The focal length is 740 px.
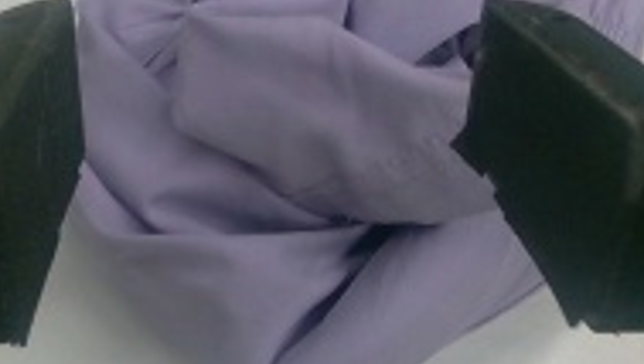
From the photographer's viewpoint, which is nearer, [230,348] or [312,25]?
[312,25]

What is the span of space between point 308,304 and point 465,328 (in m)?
0.044

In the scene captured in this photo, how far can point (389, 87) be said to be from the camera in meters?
0.152

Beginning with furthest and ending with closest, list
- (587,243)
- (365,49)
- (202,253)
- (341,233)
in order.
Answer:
(341,233) → (202,253) → (365,49) → (587,243)

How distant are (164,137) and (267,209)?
31 millimetres

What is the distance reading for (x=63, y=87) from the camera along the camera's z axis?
0.318 ft

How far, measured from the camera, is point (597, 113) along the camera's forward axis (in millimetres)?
86

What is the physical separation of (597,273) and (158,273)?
0.374ft

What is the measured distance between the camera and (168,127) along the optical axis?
0.175 meters

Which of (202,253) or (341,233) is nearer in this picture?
(202,253)

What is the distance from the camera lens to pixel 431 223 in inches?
6.92

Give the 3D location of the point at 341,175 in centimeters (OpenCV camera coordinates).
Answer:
(0.4, -0.2, 16.9)

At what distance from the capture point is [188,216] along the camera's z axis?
0.584 feet

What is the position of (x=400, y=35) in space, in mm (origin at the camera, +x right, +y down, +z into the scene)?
(19, -37, 187)

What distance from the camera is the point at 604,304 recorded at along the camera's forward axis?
89mm

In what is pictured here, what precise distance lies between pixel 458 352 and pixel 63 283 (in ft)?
0.414

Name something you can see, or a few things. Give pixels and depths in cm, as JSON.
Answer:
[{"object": "cloth", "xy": [335, 116], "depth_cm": 15.9}]

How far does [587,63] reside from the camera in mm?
92
